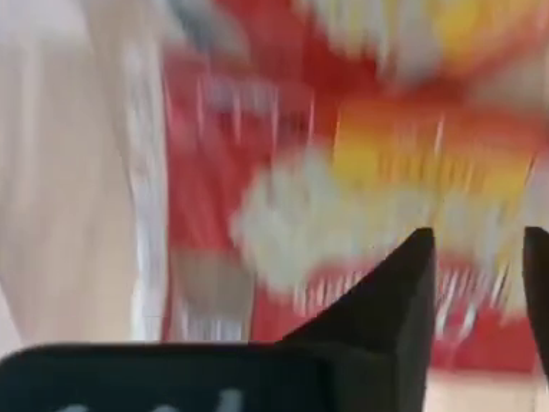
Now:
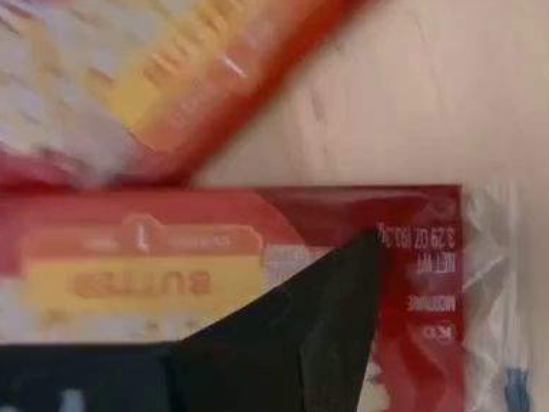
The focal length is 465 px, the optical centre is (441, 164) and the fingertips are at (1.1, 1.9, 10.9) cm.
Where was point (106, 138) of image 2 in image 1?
[418, 52]
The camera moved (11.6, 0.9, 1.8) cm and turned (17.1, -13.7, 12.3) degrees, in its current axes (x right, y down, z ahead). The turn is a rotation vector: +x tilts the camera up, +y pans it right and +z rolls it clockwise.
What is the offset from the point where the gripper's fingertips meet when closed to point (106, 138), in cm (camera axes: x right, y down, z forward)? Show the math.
Same point in image 1: (418, 52)
Lens distortion: small
Without the rotation = (418, 52) rotated by (-17.1, 13.7, -12.3) degrees = (521, 187)
Disparity in x = 521 - 106 = 415 px
Pixels from centre = 521 - 441 = 80 px
Depth = (focal length · move right - pixels from centre · move ahead) / disparity = (465 · 11.6 - 80 · 1.8) / 415 = (5394 - 144) / 415 = 5250 / 415 = 12.7 cm
Right of the camera = (x - centre x) · depth / focal length = (106 - 441) · 12.7 / 465 = -9.1 cm
Down from the camera = (y - centre y) · depth / focal length = (138 - 164) · 12.7 / 465 = -0.7 cm
From the fingertips = (right, down, depth) - fingertips = (-9.1, -0.7, 12.7) - (1.1, 1.9, 10.9) = (-10.2, -2.6, 1.8) cm
If I closed now, would that point be between the fingertips? no
